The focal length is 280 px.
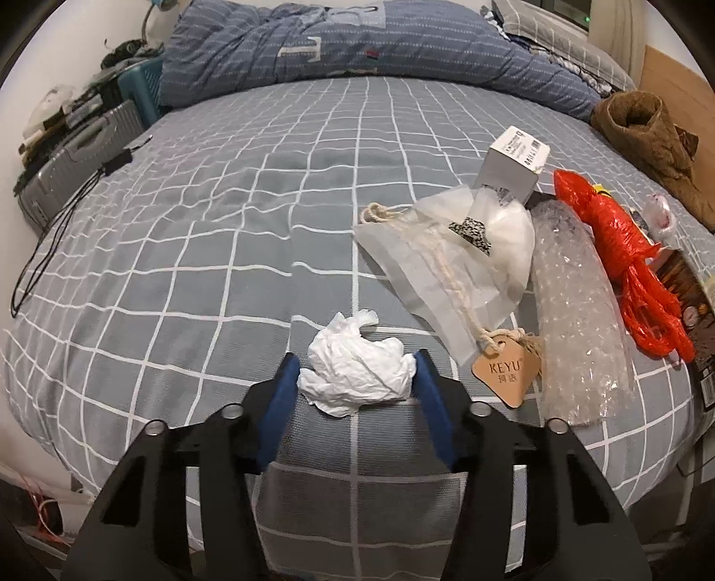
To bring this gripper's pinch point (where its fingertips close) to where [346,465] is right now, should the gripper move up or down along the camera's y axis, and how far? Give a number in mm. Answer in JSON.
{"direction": "down", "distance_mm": 41}

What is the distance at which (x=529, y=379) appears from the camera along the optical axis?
0.122 metres

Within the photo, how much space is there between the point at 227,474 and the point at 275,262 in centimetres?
13.8

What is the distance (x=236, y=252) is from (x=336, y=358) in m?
0.119

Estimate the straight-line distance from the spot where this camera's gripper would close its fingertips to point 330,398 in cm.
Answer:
2.5

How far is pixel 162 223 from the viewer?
211 millimetres

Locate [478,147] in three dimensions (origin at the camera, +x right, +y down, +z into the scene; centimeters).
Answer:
(16.1, -19.0, 29.6)

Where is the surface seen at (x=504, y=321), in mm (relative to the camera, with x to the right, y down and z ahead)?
(90, 16, 147)

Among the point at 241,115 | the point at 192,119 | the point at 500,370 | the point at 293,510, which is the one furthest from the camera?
the point at 192,119

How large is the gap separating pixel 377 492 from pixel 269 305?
11.4 centimetres

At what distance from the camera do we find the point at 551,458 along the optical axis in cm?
4.9

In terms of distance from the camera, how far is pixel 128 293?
0.160 metres

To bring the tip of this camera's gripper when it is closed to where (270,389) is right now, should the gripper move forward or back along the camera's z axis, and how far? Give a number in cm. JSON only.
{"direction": "back", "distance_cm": 3.9}

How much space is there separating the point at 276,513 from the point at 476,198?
0.206 metres

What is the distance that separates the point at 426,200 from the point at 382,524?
190 mm

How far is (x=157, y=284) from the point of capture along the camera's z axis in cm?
16.7

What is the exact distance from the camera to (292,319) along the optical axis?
0.146 meters

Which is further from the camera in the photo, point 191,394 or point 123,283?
point 123,283

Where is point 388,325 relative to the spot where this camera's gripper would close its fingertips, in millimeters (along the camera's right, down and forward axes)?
(18, -18, 13)

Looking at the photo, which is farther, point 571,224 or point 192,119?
point 192,119

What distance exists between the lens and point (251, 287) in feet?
0.531

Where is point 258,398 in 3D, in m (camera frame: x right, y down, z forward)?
(-0.033, 0.036, 0.085)

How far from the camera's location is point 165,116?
1.939 feet

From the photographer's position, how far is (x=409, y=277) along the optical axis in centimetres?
14.1

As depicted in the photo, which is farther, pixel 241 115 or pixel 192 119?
pixel 192 119

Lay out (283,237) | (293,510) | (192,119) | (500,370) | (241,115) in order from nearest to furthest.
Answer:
(293,510) → (500,370) → (283,237) → (241,115) → (192,119)

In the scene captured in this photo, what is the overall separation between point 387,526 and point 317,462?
0.147 ft
